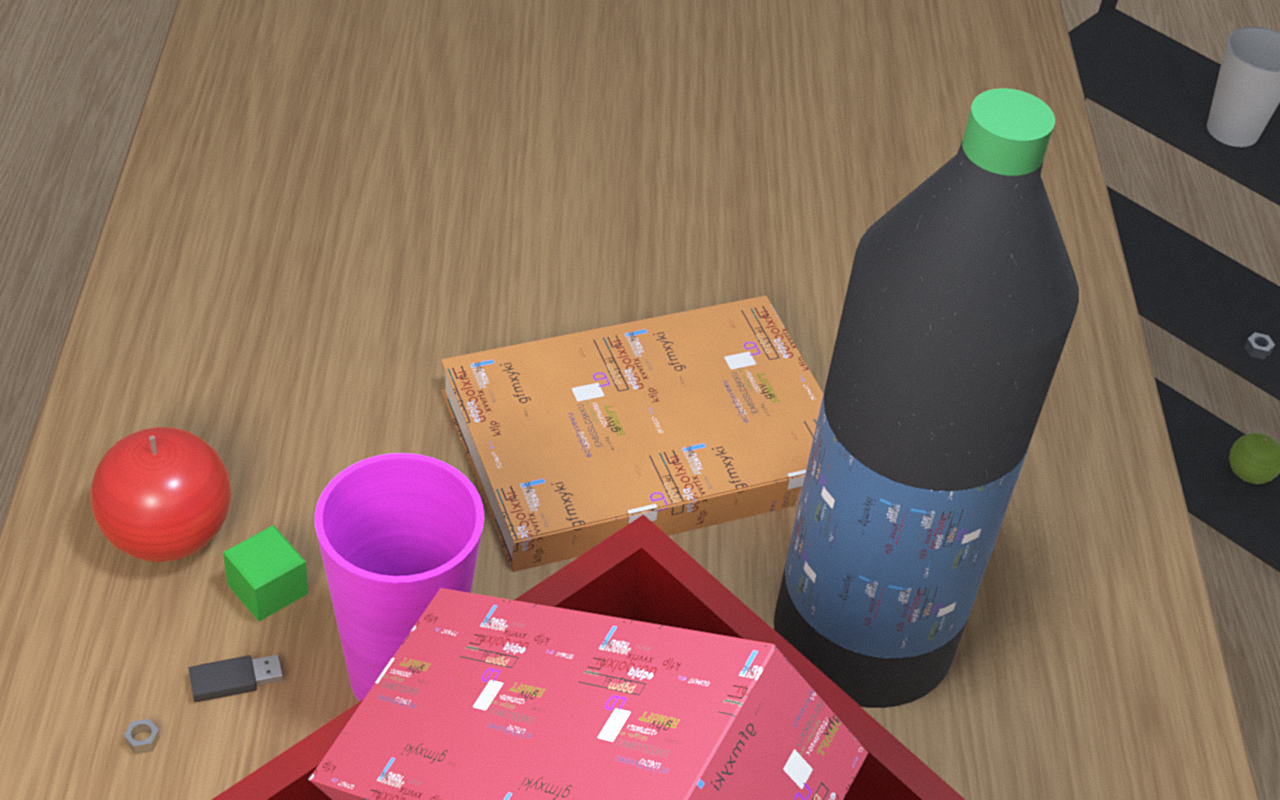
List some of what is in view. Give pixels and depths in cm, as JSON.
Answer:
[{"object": "USB stick", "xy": [233, 676], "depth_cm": 81.9}, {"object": "cup", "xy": [393, 538], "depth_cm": 80.6}]

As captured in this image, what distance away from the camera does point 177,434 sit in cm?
85.1

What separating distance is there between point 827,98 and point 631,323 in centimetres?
27.5

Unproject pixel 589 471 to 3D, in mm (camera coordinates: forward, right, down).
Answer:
(899, -25, 35)

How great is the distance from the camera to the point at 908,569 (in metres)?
0.769

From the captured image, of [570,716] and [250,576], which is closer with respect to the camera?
[570,716]

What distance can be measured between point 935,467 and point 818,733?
160 mm

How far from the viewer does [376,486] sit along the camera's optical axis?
0.782m

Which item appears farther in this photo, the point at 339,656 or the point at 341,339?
the point at 341,339

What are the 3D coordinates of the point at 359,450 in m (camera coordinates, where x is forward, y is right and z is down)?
(0.927, -0.143, 0.026)

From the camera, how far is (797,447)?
92.1 centimetres

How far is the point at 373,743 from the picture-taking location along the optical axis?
675 mm

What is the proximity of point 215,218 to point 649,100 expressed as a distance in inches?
11.21

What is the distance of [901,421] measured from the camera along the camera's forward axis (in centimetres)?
71.1

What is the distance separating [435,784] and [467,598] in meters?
0.090

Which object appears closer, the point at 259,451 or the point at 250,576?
the point at 250,576

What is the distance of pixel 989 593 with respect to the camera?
897mm

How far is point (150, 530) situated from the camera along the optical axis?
83.1 cm
